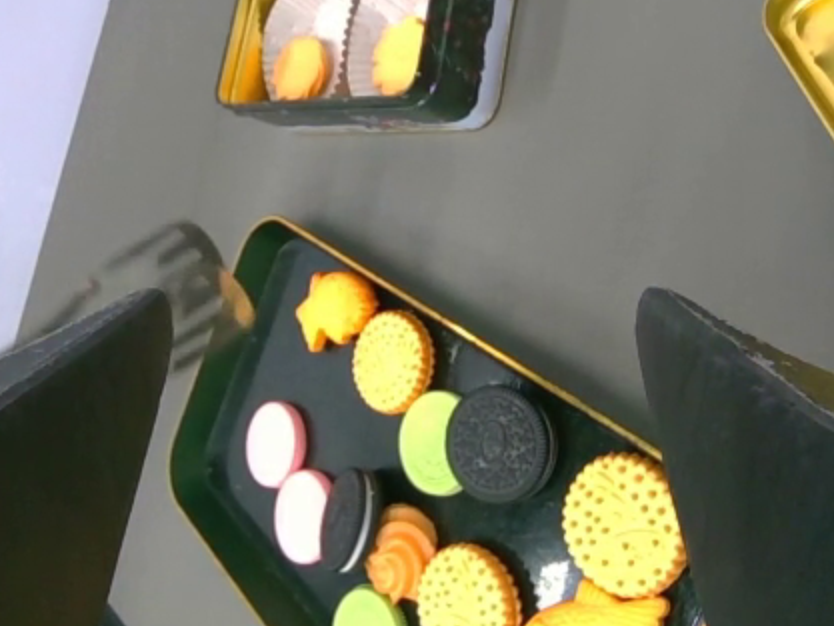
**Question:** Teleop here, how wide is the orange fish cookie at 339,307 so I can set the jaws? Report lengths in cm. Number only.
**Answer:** 3.6

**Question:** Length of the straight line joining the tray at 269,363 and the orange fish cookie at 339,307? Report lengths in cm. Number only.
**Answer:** 8.7

